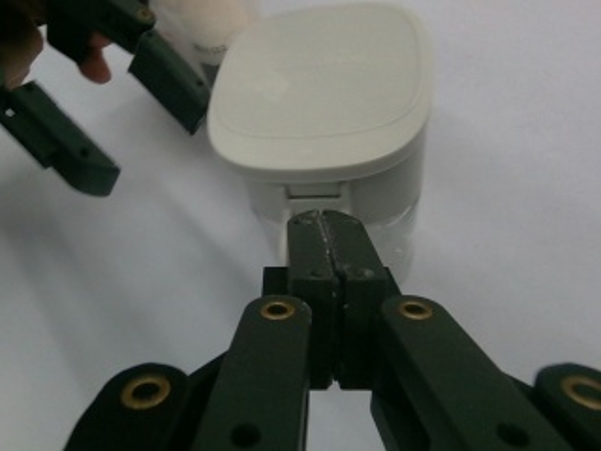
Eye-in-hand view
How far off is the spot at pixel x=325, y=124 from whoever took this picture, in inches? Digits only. 5.1
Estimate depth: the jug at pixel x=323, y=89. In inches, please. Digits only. 5.4
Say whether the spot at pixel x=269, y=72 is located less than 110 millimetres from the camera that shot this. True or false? false
